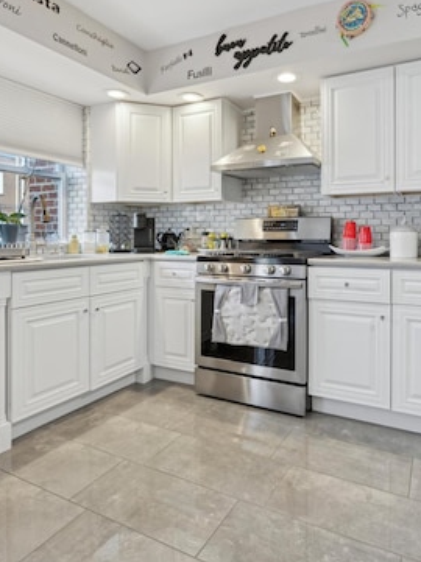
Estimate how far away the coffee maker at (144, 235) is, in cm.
373.0
